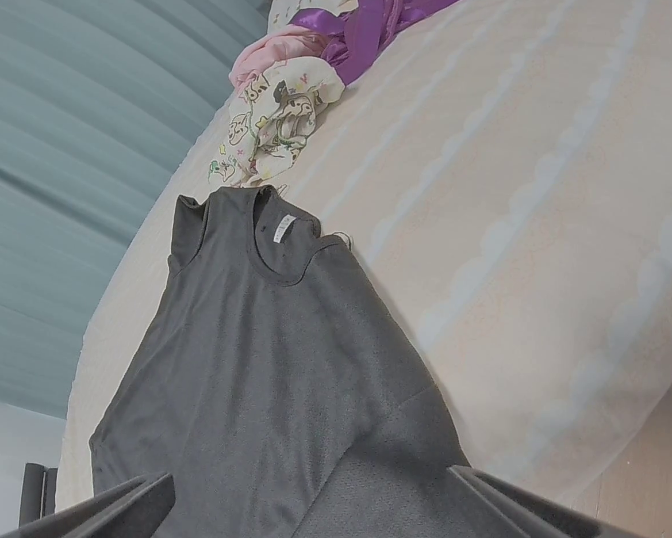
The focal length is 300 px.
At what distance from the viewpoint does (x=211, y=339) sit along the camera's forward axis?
0.960 ft

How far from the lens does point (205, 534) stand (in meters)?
0.166

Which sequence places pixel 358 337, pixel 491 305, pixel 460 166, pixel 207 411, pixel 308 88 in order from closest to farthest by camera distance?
pixel 491 305 < pixel 358 337 < pixel 460 166 < pixel 207 411 < pixel 308 88

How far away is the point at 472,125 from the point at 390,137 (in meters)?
0.079

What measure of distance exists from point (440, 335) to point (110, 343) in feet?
2.807

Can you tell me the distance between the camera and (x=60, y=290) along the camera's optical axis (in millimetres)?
1373

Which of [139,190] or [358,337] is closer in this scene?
[358,337]

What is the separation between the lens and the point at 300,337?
0.692ft

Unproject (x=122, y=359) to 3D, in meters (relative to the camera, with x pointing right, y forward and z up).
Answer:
(-0.446, 0.508, -0.175)

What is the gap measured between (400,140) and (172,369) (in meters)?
0.359

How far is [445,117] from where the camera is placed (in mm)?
238

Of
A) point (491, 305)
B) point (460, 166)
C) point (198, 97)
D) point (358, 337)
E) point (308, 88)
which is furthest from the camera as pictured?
point (198, 97)

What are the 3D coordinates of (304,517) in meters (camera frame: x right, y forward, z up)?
(-0.014, 0.128, -0.135)

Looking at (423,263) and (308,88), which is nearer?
(423,263)

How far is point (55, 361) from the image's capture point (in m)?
1.501

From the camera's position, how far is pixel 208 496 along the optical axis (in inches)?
7.30

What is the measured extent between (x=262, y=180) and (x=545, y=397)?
401mm

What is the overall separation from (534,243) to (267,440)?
205 mm

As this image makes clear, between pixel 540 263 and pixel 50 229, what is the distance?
6.537 feet

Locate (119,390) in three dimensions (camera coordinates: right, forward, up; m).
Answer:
(-0.392, 0.424, -0.209)

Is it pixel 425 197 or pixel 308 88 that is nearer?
pixel 425 197

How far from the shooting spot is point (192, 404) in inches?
10.31

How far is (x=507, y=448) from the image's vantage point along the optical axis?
0.109 m
